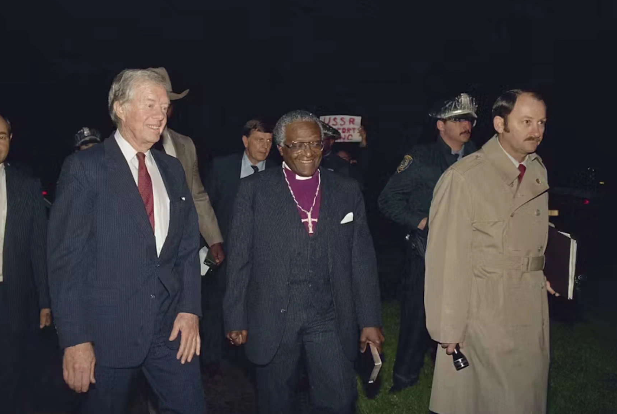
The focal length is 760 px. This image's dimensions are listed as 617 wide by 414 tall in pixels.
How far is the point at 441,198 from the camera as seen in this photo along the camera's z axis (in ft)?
15.8

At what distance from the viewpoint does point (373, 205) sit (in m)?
21.1

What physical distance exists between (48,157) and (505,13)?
15.4 metres

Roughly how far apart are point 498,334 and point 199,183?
3.26 meters

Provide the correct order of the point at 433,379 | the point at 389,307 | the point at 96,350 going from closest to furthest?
the point at 96,350 → the point at 433,379 → the point at 389,307

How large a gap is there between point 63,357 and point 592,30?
17709mm

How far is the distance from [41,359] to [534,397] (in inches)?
218

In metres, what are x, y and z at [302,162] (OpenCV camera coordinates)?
(-0.04, -0.29, 4.96)

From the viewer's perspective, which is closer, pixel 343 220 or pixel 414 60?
pixel 343 220

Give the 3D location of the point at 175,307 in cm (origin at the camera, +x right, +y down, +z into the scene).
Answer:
(-78, 59, 444)

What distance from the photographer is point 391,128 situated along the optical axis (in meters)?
25.7

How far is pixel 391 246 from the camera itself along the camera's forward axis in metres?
18.6

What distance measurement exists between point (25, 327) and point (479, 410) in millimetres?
3169

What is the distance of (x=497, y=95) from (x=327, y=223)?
1527 centimetres

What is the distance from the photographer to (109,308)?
414 centimetres

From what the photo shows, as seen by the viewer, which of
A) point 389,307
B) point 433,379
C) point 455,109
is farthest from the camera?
point 389,307

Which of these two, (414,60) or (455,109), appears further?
(414,60)

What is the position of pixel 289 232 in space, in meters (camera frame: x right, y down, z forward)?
(-0.12, 0.17, 4.88)

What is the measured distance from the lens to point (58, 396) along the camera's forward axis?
6.98 meters

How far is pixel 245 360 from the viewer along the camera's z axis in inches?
319

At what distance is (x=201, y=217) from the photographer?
6.84 metres

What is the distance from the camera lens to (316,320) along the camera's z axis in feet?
16.0

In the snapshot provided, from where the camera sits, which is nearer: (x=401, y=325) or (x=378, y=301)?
(x=378, y=301)
